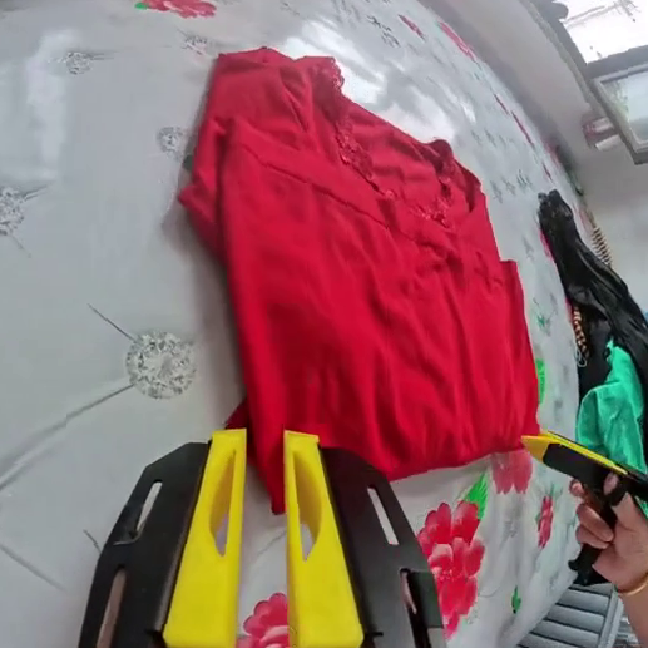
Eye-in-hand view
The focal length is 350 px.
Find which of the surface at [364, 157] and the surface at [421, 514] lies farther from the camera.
the surface at [364, 157]
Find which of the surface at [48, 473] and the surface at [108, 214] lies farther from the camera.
the surface at [108, 214]
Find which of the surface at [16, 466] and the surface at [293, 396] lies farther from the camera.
the surface at [293, 396]
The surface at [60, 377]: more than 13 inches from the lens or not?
no
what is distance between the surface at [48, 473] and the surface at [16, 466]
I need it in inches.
about 0.7 inches
